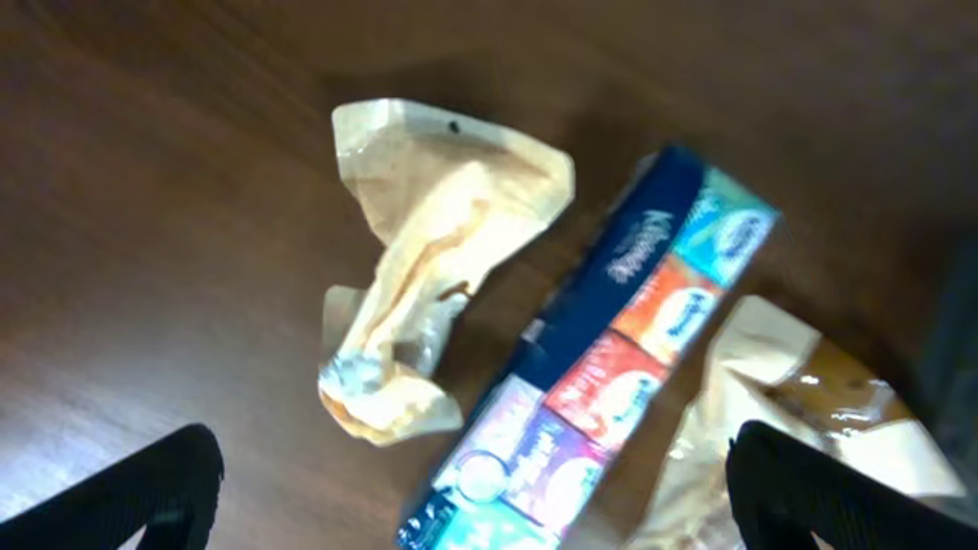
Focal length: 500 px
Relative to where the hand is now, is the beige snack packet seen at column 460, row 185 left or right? left
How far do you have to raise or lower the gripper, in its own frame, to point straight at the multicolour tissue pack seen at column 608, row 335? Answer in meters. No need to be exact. 0.07 meters down
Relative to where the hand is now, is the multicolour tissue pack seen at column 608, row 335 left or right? right
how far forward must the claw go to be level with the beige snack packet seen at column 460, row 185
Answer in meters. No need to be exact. 0.18 meters
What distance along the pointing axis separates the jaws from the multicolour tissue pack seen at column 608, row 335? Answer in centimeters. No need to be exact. 15 centimeters
